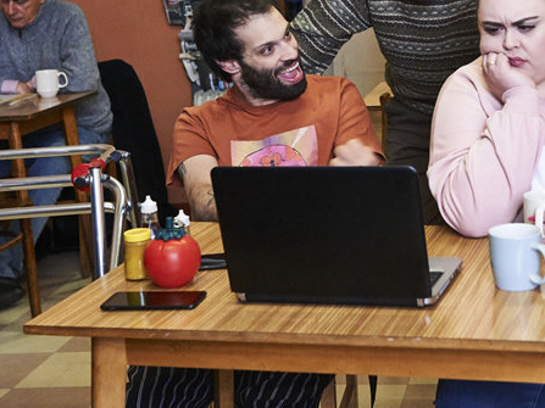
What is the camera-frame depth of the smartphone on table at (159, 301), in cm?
133.2
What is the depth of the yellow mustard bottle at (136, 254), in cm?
145.6
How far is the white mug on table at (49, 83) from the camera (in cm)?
372.3
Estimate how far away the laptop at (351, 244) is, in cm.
123.9
